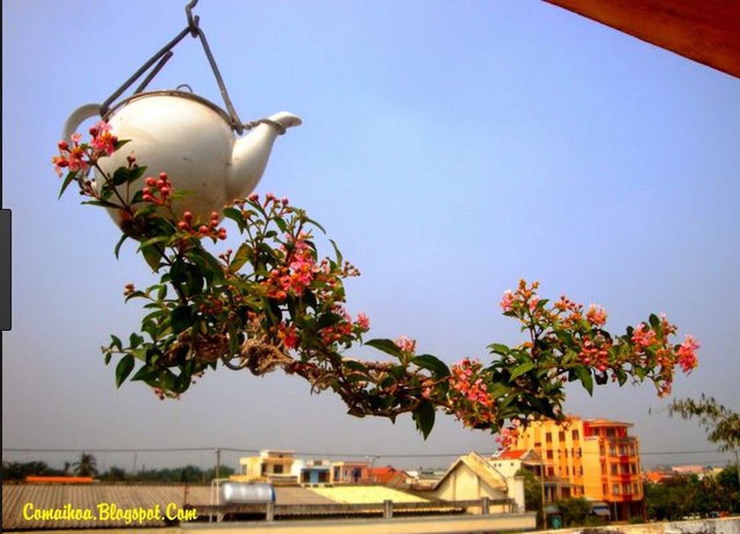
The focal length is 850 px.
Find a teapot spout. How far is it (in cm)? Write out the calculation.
Location: (256, 153)
Edge pixels: (229, 199), (283, 111)
Apparent span = √((283 − 229)² + (199 − 111)²) = 103 px
Physical span ≈ 10.1 cm
Depth = focal length × physical span / apparent span = 850 × 10.1 / 103 = 83.3 cm
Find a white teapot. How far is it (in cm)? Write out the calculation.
Location: (188, 146)
Edge pixels: (68, 119), (266, 163)
Apparent span = √((266 − 68)² + (163 − 119)²) = 203 px
Physical span ≈ 19.3 cm
Depth = focal length × physical span / apparent span = 850 × 19.3 / 203 = 80.8 cm
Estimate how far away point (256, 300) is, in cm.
78.8
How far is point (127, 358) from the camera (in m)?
0.814
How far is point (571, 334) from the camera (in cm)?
87.4
